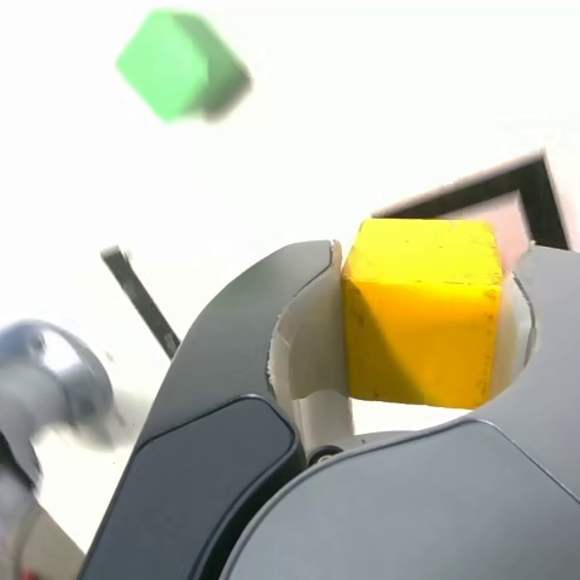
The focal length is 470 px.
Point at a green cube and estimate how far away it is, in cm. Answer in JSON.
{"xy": [175, 61], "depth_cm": 21.3}
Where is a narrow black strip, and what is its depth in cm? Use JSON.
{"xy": [117, 262], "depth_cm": 32.8}
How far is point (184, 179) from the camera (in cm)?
28.5
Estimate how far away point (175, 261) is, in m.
0.315
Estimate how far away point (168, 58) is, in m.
0.213
